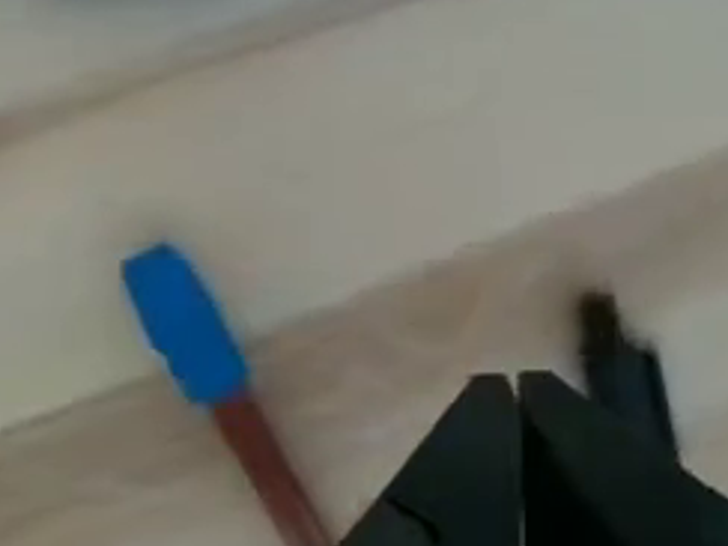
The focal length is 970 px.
Need depth of the spot at pixel (31, 111) from the camera.
[a] 32.6 centimeters
[b] 15.4 centimeters
[c] 69.3 centimeters
[b]
How much distance separates the camera from the black pen at (625, 359)?
[a] 17.2 centimeters
[b] 25.5 centimeters
[c] 38.0 centimeters
[d] 56.5 centimeters
[a]
Along the viewing direction, how far away is the blue cap at (183, 332)?
[a] 15.8 centimeters
[b] 4.1 centimeters
[c] 8.1 centimeters
[a]
The blue cap at (183, 332) and the spot at pixel (622, 252): distance?
[a] 7.8 centimeters
[b] 4.3 centimeters
[c] 2.3 centimeters
[d] 14.3 centimeters
[a]
